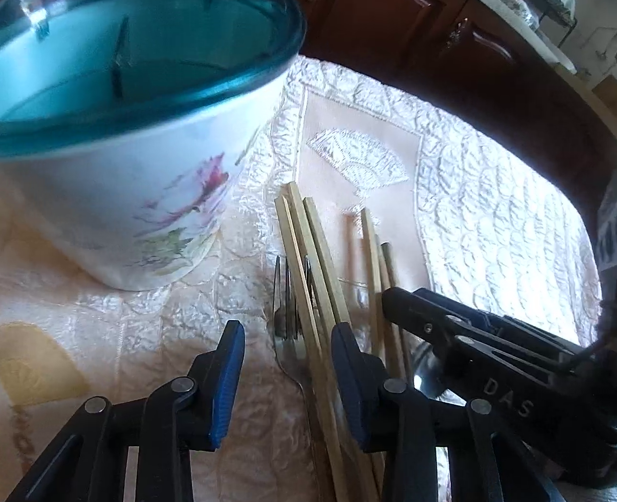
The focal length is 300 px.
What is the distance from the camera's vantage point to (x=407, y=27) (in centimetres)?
58.5

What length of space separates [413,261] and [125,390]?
19.1 centimetres

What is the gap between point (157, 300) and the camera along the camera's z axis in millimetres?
133

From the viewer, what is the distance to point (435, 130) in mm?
223

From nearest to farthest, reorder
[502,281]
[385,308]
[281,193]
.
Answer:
[385,308], [281,193], [502,281]

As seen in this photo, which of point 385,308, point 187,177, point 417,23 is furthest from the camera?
point 417,23

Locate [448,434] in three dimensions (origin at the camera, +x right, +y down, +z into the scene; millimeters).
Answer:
(40, 50, 64)

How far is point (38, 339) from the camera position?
3.72 inches

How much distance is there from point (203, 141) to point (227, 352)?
0.226 ft

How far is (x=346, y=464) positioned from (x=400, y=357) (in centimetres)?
6.6

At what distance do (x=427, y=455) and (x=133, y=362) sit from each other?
125 millimetres

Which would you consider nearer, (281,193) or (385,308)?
(385,308)

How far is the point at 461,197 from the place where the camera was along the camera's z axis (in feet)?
0.777

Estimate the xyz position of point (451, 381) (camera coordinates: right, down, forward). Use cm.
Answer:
(5.1, 4.5, 8.9)

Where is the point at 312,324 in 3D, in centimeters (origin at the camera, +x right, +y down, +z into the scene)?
(0.2, 3.7, 14.5)

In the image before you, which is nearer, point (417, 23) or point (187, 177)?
point (187, 177)

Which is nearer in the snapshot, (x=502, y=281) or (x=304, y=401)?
(x=304, y=401)

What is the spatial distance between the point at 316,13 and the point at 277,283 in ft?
2.433

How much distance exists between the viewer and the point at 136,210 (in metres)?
0.066

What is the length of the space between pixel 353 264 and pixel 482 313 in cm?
8.6

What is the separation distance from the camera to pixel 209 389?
0.076 meters

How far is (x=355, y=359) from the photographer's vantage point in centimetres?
9.2

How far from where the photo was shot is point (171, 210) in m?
0.076
